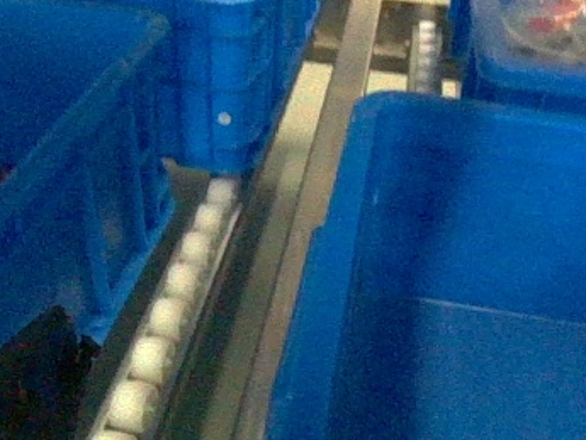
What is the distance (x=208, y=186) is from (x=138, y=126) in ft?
0.451

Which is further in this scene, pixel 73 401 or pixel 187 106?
pixel 187 106

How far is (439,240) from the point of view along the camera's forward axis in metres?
0.435

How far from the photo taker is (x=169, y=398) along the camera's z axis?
443 mm

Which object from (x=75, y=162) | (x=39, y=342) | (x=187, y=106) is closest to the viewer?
(x=39, y=342)

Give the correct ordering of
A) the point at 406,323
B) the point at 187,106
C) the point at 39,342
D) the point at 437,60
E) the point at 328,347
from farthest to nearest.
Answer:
the point at 437,60, the point at 187,106, the point at 406,323, the point at 328,347, the point at 39,342

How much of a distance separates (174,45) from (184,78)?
0.031 metres

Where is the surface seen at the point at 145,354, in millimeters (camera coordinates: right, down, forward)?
(-95, 86, 453)

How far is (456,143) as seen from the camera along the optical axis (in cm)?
39.4

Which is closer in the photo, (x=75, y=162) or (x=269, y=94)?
(x=75, y=162)

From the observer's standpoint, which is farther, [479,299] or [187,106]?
[187,106]

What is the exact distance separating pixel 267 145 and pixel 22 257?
349 millimetres

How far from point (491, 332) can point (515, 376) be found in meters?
0.033

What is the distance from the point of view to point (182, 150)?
585 mm

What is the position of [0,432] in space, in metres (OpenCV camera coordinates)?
(-0.032, 0.024, 0.079)

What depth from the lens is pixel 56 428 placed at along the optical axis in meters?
0.087

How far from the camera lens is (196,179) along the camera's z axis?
626 millimetres

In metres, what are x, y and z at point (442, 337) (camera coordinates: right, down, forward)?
(0.095, 0.074, 0.440)

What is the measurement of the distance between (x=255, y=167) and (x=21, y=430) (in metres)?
0.552

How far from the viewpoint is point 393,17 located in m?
0.887

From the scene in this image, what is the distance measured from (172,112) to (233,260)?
13.4 centimetres

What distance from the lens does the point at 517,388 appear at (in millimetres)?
417

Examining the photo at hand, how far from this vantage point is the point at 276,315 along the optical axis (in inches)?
18.19
